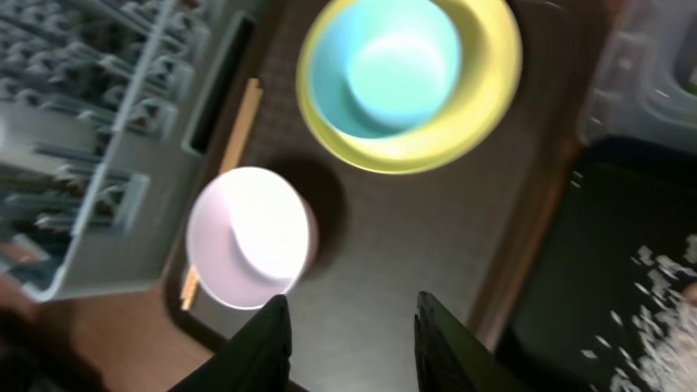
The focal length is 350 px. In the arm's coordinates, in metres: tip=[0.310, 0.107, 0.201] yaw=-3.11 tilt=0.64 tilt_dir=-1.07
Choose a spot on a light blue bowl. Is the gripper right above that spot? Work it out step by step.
Light blue bowl: at (388, 53)
Spot straight below the gripper: (427, 270)
Offset right in the image ≈ -0.029 m
Offset up in the image ≈ 0.189 m
Image right, in the arm's axes = (cos(yaw), sin(yaw)) = (cos(-3.11), sin(-3.11)) = (-1.000, -0.032)
Image up, in the arm's axes = (-sin(yaw), cos(yaw)) = (0.032, -1.000)
Move = offset right * image right + offset up * image up = -0.029 * (-1.000, -0.032) + 0.189 * (0.032, -1.000) = (0.035, -0.188) m
Goal = tip + move = (0.310, 0.107) + (0.035, -0.188) = (0.345, -0.081) m
Length of the move = sqrt(0.035^2 + (-0.188)^2) = 0.191 m
Lined up (within 0.02 m)? 0.191 >= 0.02, so no
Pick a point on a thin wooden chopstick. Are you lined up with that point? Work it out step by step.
Thin wooden chopstick: at (253, 92)
Spot straight below the gripper: (427, 270)
Offset right in the image ≈ -0.170 m
Offset up in the image ≈ 0.173 m
Image right, in the arm's axes = (cos(yaw), sin(yaw)) = (cos(-3.11), sin(-3.11)) = (-1.000, -0.032)
Image up, in the arm's axes = (-sin(yaw), cos(yaw)) = (0.032, -1.000)
Move = offset right * image right + offset up * image up = -0.170 * (-1.000, -0.032) + 0.173 * (0.032, -1.000) = (0.176, -0.168) m
Goal = tip + move = (0.310, 0.107) + (0.176, -0.168) = (0.486, -0.061) m
Length of the move = sqrt(0.176^2 + (-0.168)^2) = 0.243 m
Lined up (within 0.02 m)? 0.243 >= 0.02, so no
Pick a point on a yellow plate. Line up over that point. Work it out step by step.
Yellow plate: at (417, 151)
Spot straight below the gripper: (427, 270)
Offset right in the image ≈ -0.005 m
Offset up in the image ≈ 0.097 m
Image right, in the arm's axes = (cos(yaw), sin(yaw)) = (cos(-3.11), sin(-3.11)) = (-1.000, -0.032)
Image up, in the arm's axes = (-sin(yaw), cos(yaw)) = (0.032, -1.000)
Move = offset right * image right + offset up * image up = -0.005 * (-1.000, -0.032) + 0.097 * (0.032, -1.000) = (0.008, -0.097) m
Goal = tip + move = (0.310, 0.107) + (0.008, -0.097) = (0.318, 0.010) m
Length of the move = sqrt(0.008^2 + (-0.097)^2) = 0.097 m
Lined up before the move (within 0.02 m)? 0.097 >= 0.02, so no
